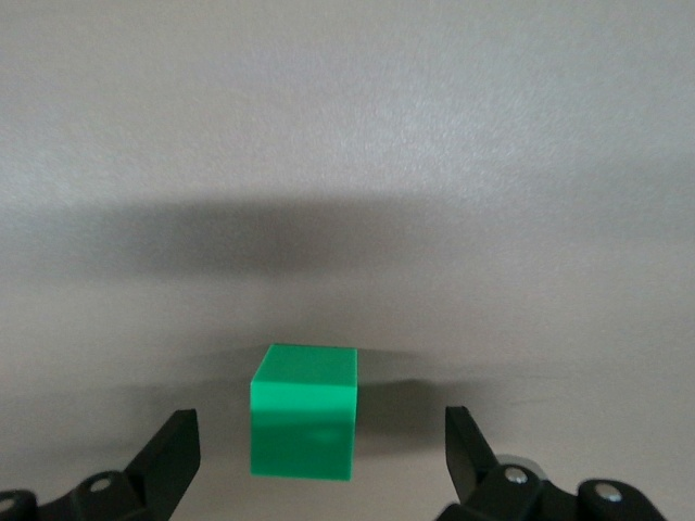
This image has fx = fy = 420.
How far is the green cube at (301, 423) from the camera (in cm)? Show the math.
True size ≈ 4.4 cm
Opposite edges: (299, 476), (306, 346)
Size in pixels = √((306 − 299)² + (476 − 346)²) = 130 px
Depth = focal length × true size ÷ size in pixels = 420 × 4.4 ÷ 130 = 14.2 cm
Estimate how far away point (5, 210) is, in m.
0.16
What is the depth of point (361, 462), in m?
0.17
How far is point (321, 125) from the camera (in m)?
0.15
